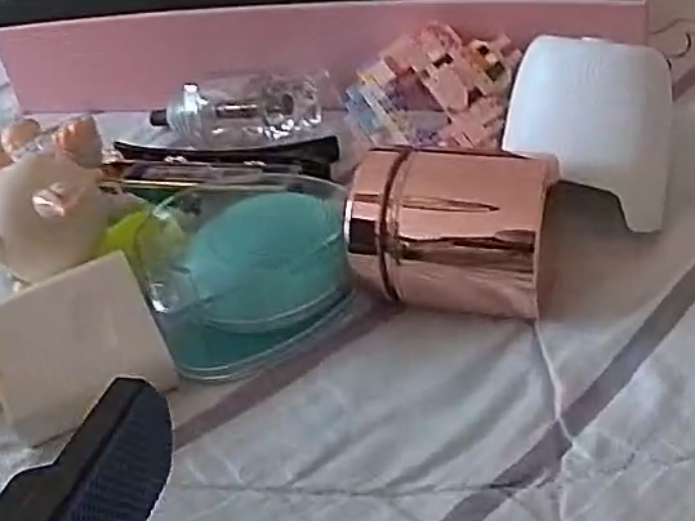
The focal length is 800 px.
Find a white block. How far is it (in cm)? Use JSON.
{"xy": [597, 125], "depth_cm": 22.7}
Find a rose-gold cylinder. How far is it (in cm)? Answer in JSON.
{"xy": [457, 235], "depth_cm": 20.5}
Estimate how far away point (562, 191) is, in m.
0.257
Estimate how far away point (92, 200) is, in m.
0.217
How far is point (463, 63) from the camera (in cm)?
26.4
